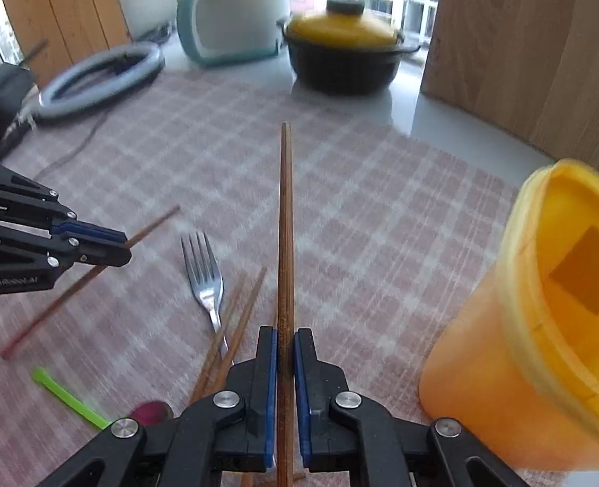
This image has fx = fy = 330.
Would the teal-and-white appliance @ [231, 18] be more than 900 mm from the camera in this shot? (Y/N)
N.
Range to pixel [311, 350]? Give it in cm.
10.4 cm.
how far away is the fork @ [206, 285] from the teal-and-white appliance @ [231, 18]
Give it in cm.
40.0 cm.
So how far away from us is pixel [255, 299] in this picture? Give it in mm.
229 mm.
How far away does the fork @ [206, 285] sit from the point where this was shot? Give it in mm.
235 mm.
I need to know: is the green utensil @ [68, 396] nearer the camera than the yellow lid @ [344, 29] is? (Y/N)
Y.
